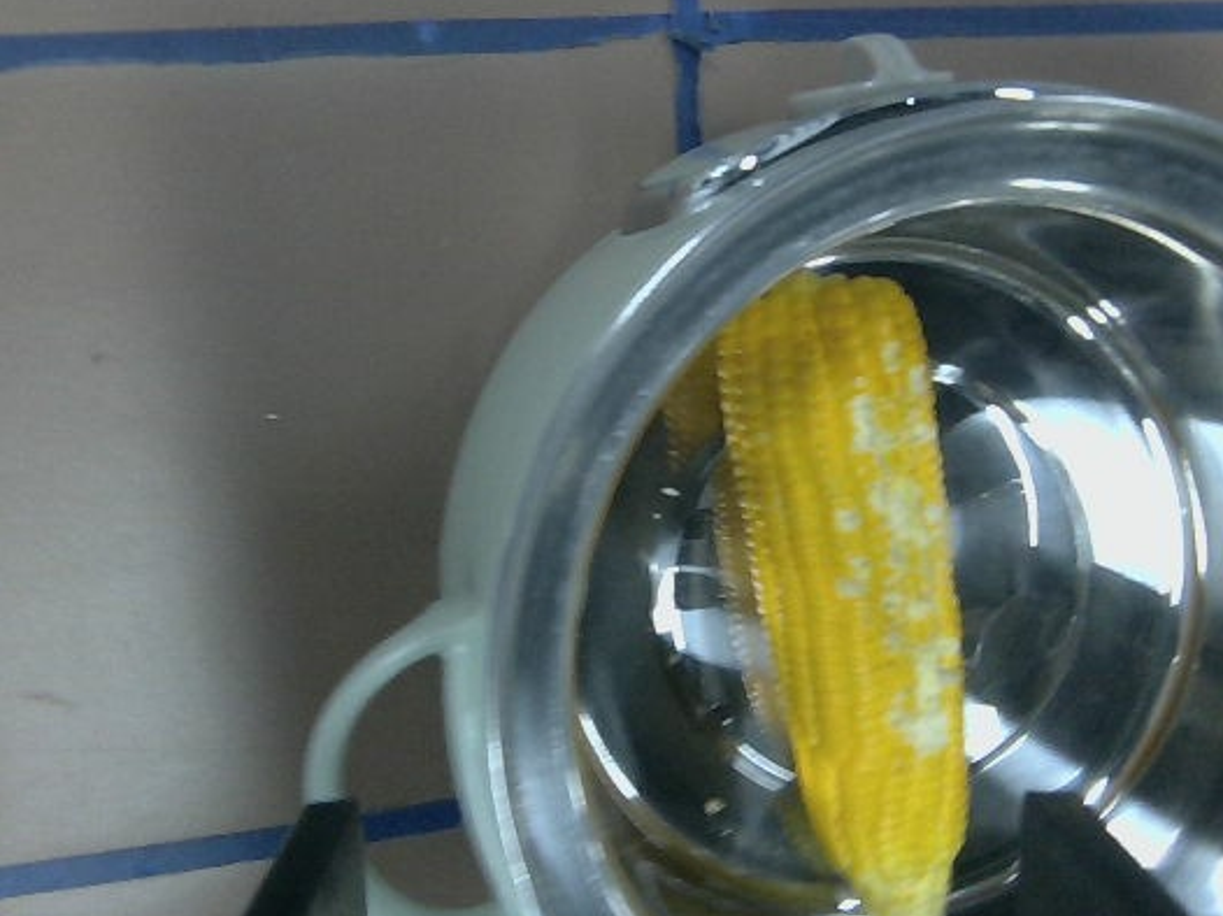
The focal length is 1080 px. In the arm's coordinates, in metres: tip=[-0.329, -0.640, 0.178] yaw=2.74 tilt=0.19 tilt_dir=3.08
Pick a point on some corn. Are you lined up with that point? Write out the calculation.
Corn: pixel (821, 363)
Where the gripper would land: (541, 589)
Offset right in the picture ≈ 0.058 m
Offset up in the picture ≈ 0.069 m
Picture right, in the arm's axes = (cos(yaw), sin(yaw)) = (cos(2.74), sin(2.74)) = (-0.920, 0.391)
Picture up, in the arm's axes = (-sin(yaw), cos(yaw)) = (-0.391, -0.920)
Move = offset right · picture right + offset up · picture up = 0.058 · (-0.920, 0.391) + 0.069 · (-0.391, -0.920) = (-0.080, -0.041) m
New position = tip + move = (-0.329, -0.640) + (-0.080, -0.041) = (-0.409, -0.681) m
Distance to move = √((-0.080)² + (-0.041)²) = 0.090 m
Lined up (within 0.02 m)? 0.090 ≥ 0.02, so no
